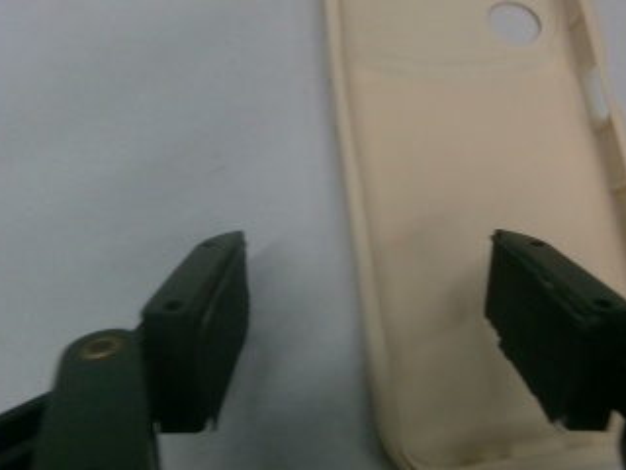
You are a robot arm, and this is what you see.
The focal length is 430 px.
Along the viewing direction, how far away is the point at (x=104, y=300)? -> Approx. 0.118 m
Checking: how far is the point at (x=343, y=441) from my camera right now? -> Approx. 0.111 m
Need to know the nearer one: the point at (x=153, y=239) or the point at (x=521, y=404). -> The point at (x=521, y=404)
